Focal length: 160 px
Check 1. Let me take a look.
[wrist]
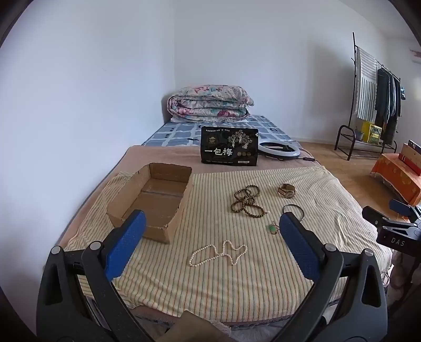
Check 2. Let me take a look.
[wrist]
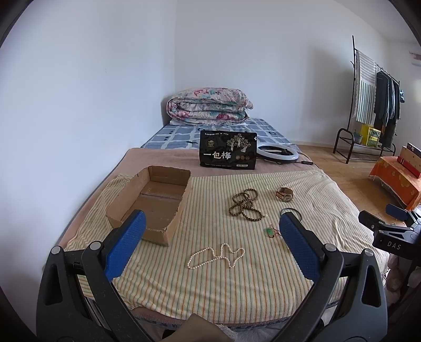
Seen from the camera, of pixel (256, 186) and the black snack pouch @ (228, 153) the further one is the black snack pouch @ (228, 153).
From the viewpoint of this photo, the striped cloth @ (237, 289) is 0.24 m away.
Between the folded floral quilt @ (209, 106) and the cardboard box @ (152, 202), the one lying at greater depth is the folded floral quilt.
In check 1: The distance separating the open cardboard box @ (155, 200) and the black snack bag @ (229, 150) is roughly 0.35 m.
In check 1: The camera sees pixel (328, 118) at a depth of 1.76 m.
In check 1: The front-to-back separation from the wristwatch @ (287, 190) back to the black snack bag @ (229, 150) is 0.15 m.
